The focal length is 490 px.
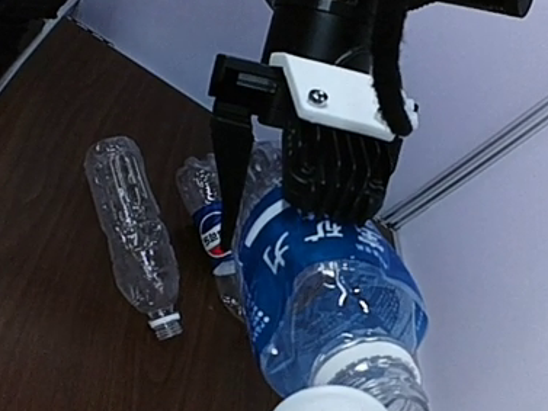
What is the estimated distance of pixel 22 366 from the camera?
1.215 ft

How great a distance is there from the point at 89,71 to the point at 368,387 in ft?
2.00

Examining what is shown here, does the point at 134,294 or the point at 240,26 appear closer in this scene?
the point at 134,294

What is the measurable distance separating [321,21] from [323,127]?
81 mm

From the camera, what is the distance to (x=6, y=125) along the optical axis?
0.48m

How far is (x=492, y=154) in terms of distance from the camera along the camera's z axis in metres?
0.85

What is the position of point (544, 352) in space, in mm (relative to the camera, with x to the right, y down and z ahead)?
(378, 213, 604)

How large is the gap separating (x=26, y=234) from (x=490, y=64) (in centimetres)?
71.6

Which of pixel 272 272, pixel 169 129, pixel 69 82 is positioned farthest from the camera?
pixel 169 129

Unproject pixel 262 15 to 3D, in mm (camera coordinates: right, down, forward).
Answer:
(-21, -280, 692)

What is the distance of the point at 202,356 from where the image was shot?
1.652 ft

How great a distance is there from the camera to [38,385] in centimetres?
37.1

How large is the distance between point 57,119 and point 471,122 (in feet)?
2.21

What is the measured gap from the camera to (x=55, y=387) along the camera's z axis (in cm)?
38.0

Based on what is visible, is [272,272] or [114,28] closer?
[272,272]

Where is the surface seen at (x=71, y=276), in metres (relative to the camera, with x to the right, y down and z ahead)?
(-0.197, 0.069, 0.451)

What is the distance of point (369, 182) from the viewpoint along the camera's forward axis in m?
0.17

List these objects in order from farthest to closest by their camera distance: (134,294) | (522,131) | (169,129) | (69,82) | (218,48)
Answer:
(522,131)
(218,48)
(169,129)
(69,82)
(134,294)

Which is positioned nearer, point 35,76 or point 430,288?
point 35,76

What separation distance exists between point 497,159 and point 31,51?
2.587ft

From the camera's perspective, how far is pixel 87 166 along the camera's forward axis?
19.06 inches

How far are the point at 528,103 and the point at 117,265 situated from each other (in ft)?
2.39

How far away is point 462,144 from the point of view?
862 mm
